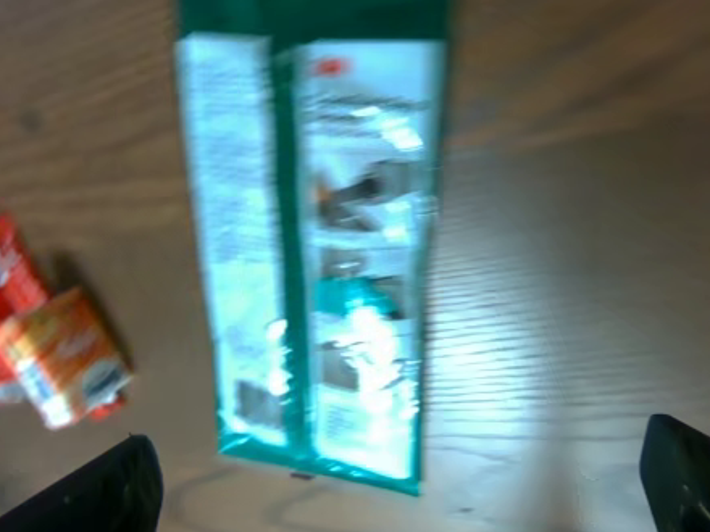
Operator: How far would my fingertips travel in a straight line to get to the orange box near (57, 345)?
Robot: ~30.8 cm
